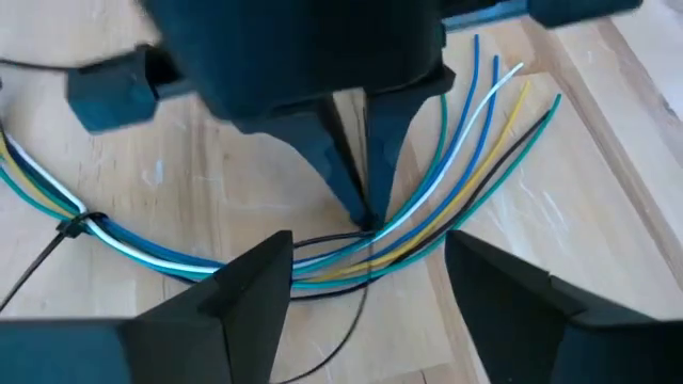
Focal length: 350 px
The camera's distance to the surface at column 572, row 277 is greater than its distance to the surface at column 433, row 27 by 99 millimeters.
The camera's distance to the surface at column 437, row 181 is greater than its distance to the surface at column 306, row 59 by 113 millimeters.
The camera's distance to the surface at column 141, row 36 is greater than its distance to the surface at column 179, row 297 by 144 millimeters.
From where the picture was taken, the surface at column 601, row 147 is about 192 millimeters away.
